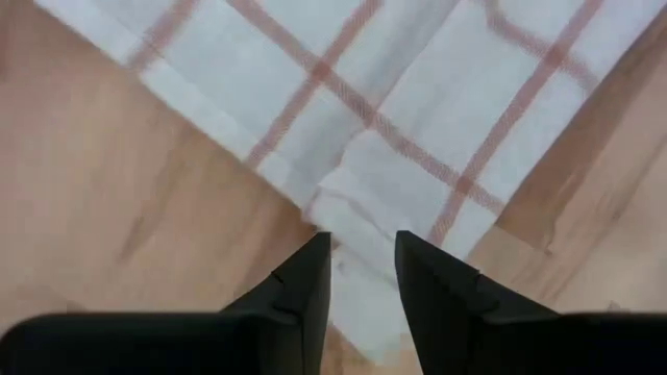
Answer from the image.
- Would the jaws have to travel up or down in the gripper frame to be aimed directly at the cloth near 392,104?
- Up.
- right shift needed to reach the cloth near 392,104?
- Yes.
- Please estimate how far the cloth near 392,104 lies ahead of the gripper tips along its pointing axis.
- About 0.065 metres.
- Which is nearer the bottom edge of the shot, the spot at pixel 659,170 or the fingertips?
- The fingertips.
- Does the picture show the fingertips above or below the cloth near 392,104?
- Below.
